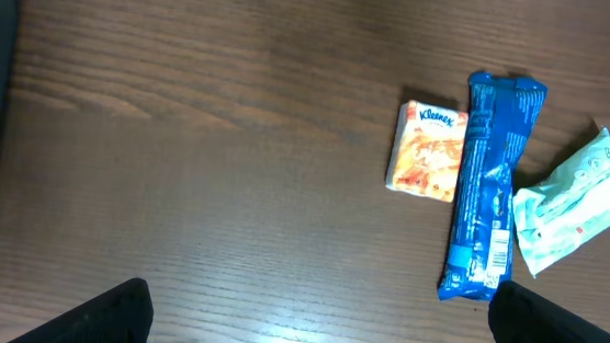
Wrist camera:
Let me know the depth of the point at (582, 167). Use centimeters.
~28.0 centimeters
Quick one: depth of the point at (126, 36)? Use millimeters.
~303 millimeters
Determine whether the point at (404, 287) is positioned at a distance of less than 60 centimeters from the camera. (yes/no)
yes
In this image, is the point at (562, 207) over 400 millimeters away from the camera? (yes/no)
no
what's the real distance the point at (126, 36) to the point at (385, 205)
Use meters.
~0.261 meters
